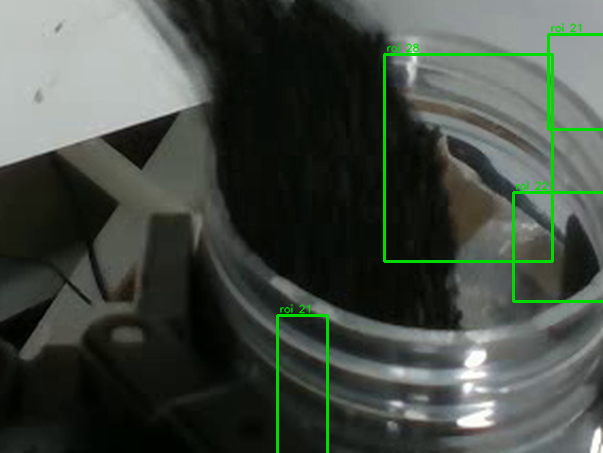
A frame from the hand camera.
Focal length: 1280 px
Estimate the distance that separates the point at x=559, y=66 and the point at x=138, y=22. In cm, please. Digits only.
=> 64.9
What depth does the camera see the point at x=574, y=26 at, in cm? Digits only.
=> 118.5
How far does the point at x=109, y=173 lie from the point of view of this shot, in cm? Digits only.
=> 128.0
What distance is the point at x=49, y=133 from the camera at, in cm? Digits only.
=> 63.6
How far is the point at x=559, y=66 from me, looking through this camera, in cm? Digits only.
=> 120.0
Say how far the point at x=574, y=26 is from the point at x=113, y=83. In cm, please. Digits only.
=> 63.4
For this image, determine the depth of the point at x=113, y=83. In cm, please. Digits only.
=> 66.4
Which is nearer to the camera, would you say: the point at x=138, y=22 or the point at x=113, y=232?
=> point at x=138, y=22
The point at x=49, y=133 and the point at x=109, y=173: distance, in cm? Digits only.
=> 64.8
